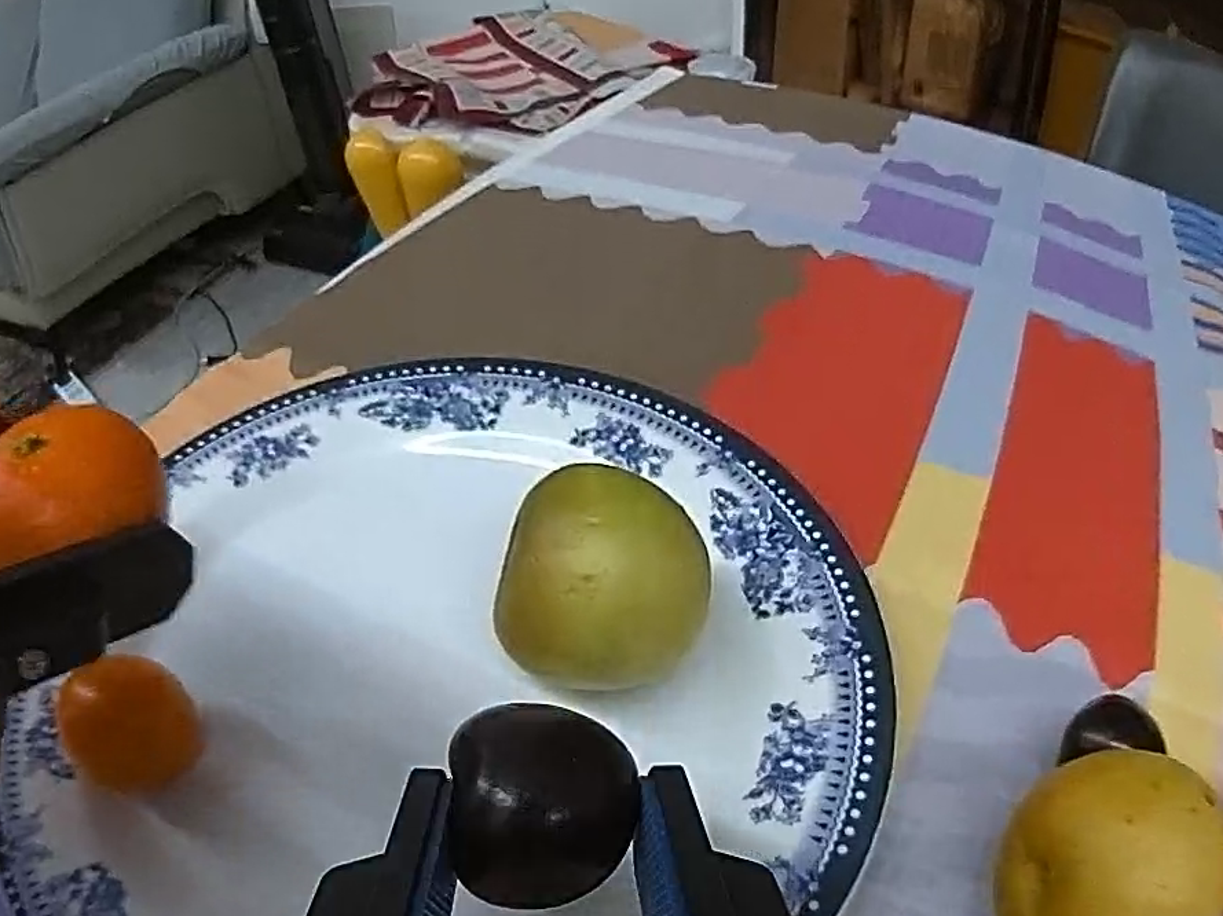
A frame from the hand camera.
Operator: To keep a tool well away from the yellow pear near (1115, 871), on which side of the dark plum near (541, 805) should it wait, left or right in the image?
Robot: left
Operator: After a horizontal flip of the picture, which one should I tell a viewer is the leftmost, the dark plum near (541, 805) or the yellow pear near (1115, 871)?
Robot: the yellow pear
